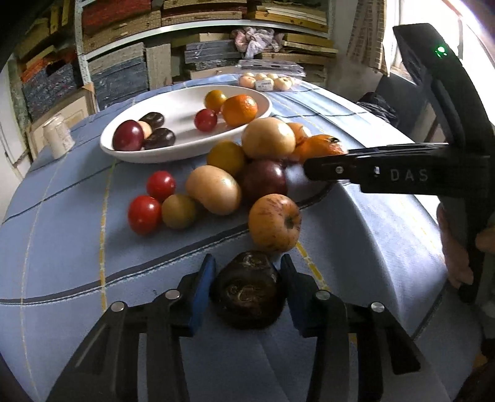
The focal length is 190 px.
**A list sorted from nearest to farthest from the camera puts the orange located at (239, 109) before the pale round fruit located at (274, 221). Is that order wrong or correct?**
Wrong.

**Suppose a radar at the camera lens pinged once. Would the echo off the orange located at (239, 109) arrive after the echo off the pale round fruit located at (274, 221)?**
Yes.

